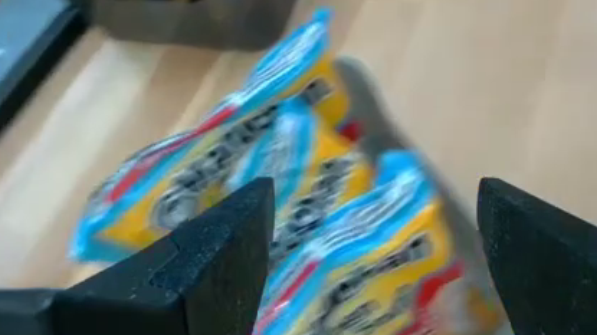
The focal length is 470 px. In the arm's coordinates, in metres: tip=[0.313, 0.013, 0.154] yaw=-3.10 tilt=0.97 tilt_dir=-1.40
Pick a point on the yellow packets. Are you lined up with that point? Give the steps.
Yellow packets: pixel (284, 189)
Spot straight below the gripper: (399, 285)
Gap right in the image: about -0.044 m
Gap up in the image: about 0.037 m
Image right, in the arm's axes = (cos(yaw), sin(yaw)) = (cos(-3.10), sin(-3.10)) = (-0.999, -0.042)
Image up, in the arm's axes = (-sin(yaw), cos(yaw)) = (0.042, -0.999)
Move = gap right * image right + gap up * image up = -0.044 * (-0.999, -0.042) + 0.037 * (0.042, -0.999) = (0.046, -0.035) m
Target = tip + move = (0.313, 0.013) + (0.046, -0.035) = (0.359, -0.022) m
Length of the move = sqrt(0.046^2 + (-0.035)^2) = 0.058 m
Lined up (within 0.02 m)? 0.058 >= 0.02, so no
